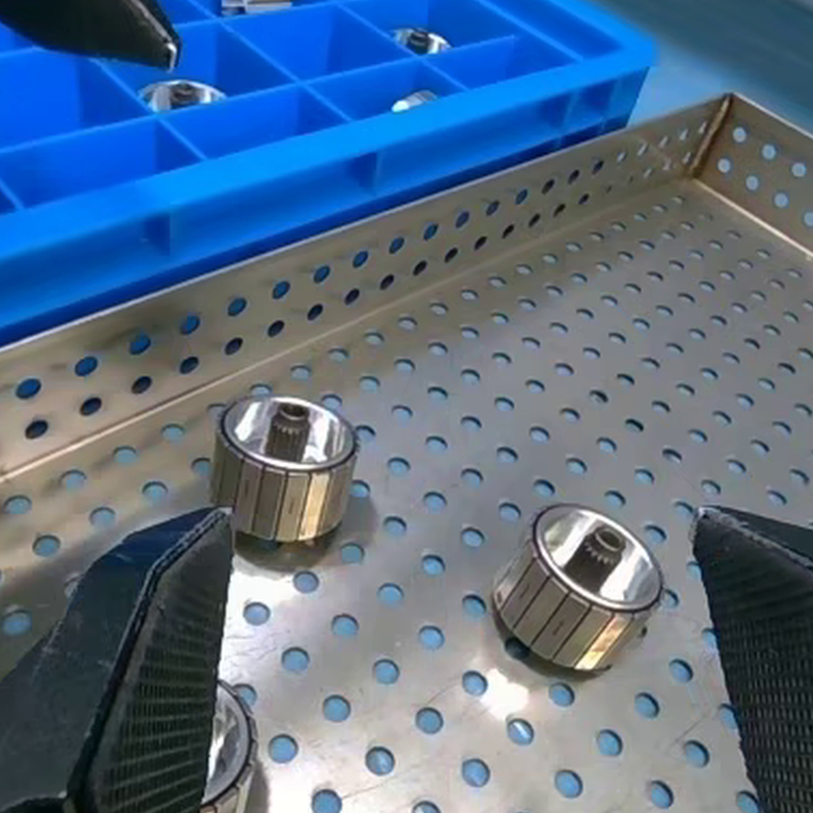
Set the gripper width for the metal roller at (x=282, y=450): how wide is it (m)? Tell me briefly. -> The metal roller at (x=282, y=450): about 0.033 m.
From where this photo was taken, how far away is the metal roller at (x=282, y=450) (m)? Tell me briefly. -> Somewhere near 0.205 m.
